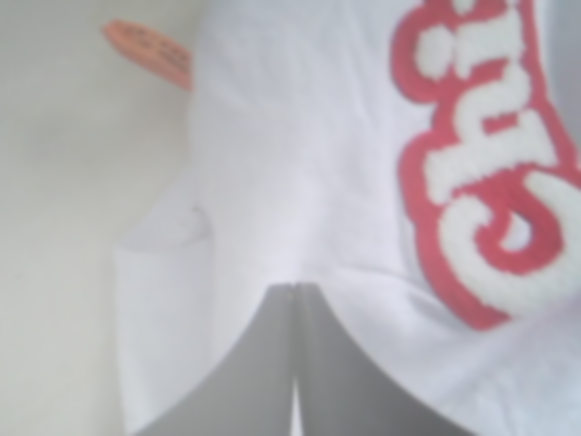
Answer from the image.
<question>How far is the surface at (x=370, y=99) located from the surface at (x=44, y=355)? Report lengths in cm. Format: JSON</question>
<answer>{"estimate_cm": 16.3}</answer>
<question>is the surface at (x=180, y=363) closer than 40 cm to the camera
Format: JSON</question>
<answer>{"estimate": true}</answer>
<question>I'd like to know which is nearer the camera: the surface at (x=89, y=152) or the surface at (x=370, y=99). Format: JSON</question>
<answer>{"estimate": "surface at (x=370, y=99)"}</answer>
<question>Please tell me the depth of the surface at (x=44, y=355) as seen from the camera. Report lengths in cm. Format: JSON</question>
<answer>{"estimate_cm": 18.3}</answer>
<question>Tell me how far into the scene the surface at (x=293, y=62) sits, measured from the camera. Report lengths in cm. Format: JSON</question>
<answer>{"estimate_cm": 14.6}</answer>
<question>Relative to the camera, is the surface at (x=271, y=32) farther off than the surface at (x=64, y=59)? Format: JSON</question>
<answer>{"estimate": false}</answer>
